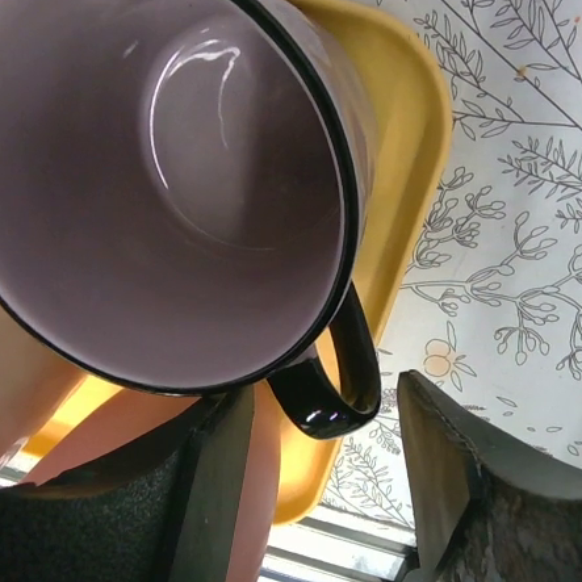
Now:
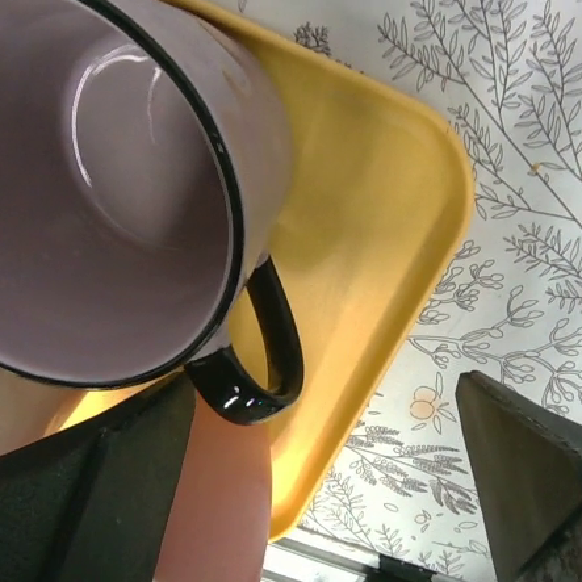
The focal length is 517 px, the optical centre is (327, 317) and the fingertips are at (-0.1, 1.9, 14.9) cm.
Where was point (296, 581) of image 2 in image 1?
[332, 565]
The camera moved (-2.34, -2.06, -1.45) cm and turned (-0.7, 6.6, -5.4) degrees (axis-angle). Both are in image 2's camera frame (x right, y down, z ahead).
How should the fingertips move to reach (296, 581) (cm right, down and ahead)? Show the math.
Same point in image 1: (332, 565)
Lens distortion: small
With the camera's turn undone = (332, 565) rotated by (0.7, -6.6, 5.4) degrees = (249, 556)
Parallax in x = 249 - 296 = -47 px
Pixels from centre = 249 - 327 = -78 px
Depth = (focal length · move right - pixels from centre · move ahead) / parallax = (517 · (-2.34) - (-78) · (-1.45)) / (-47) = (-1209.78 - 113.1) / (-47) = -1322.88 / (-47) = 28.1 cm
Right of the camera ≈ -1.7 cm
Down from the camera ≈ 14.5 cm
From the fingertips = (right, down, depth) - fingertips = (-1.7, 14.5, 28.1) - (-0.1, 1.9, 14.9) = (-1.6, 12.6, 13.2) cm
Between the fingers? no
